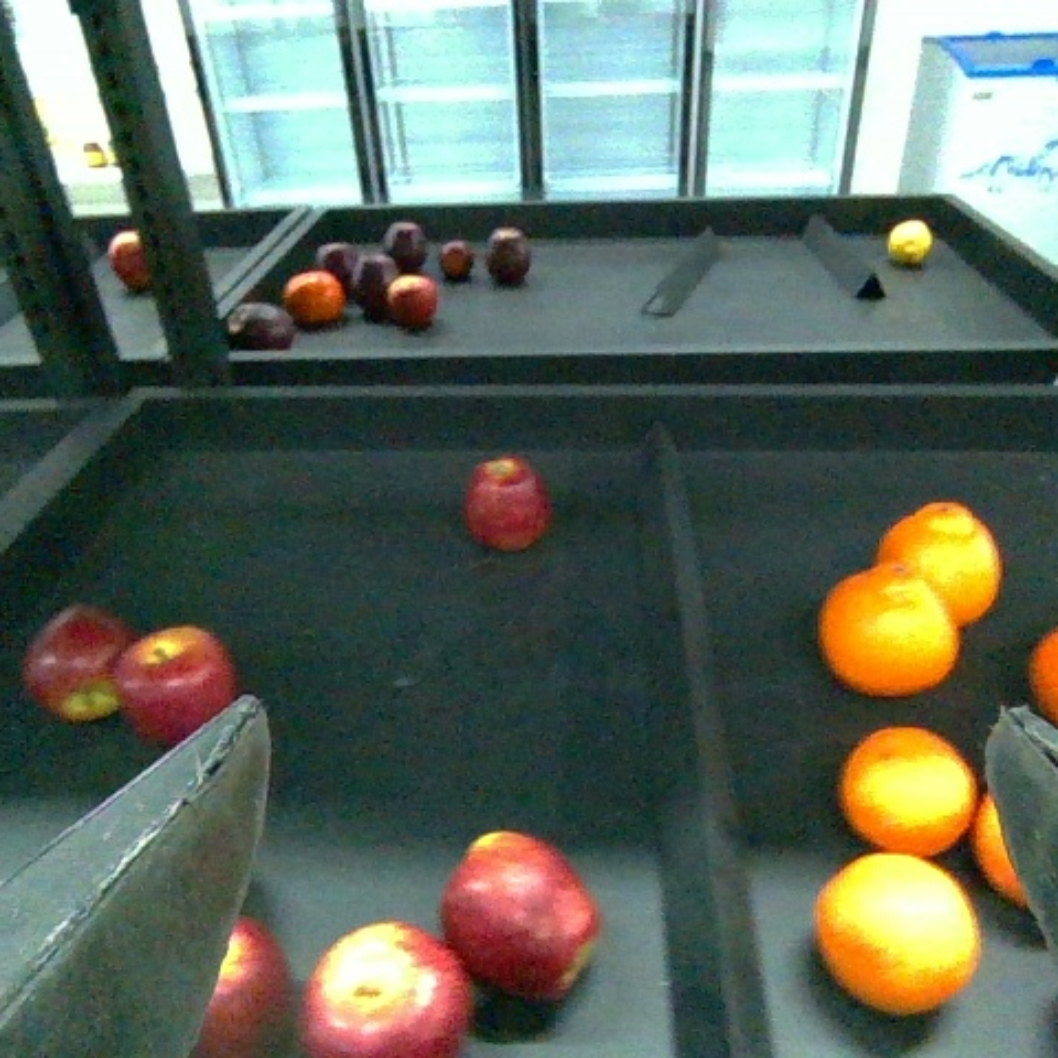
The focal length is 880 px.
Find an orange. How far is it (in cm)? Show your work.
Location: (887, 629)
Edge pixels: (824, 661), (947, 606)
Apparent span = sqrt((947 - 824)**2 + (661 - 606)**2) = 135 px
Real span ~ 9.4 cm
Distance from the camera = focal length * real span / apparent span = 880 * 9.4 / 135 = 61.3 cm
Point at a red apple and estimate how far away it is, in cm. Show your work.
Location: (514, 909)
Edge pixels: (447, 888), (594, 941)
Apparent span = sqrt((594 - 447)**2 + (941 - 888)**2) = 156 px
Real span ~ 8.0 cm
Distance from the camera = focal length * real span / apparent span = 880 * 8.0 / 156 = 45.1 cm
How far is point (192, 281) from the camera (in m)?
0.952
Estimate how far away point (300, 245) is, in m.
1.491
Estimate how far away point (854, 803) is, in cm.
51.5
